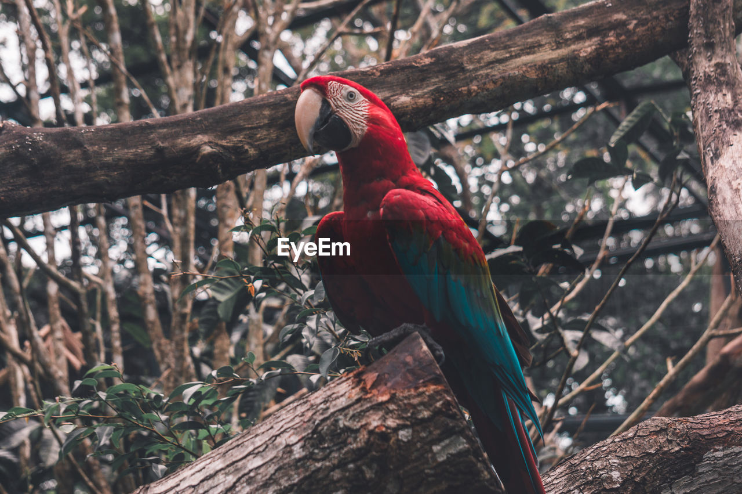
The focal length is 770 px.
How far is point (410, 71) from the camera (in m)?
1.34
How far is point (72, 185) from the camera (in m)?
1.20
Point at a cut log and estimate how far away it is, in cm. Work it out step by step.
Position in the image: (352, 441)
Edge pixels: (135, 491), (465, 420)
Size in the image = √((465 - 135)² + (491 - 420)²) = 338 px
Physical size ≈ 39.8 cm
Depth = focal length × physical size / size in the image = 770 × 39.8 / 338 = 90.7 cm
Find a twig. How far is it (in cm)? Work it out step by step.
Position in the image: (608, 296)
Edge pixels: (544, 428), (675, 176)
Size in the image = √((675 - 544)² + (428 - 176)²) = 284 px
Physical size ≈ 53.1 cm
Depth = focal length × physical size / size in the image = 770 × 53.1 / 284 = 144.0 cm
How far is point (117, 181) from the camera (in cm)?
121.8
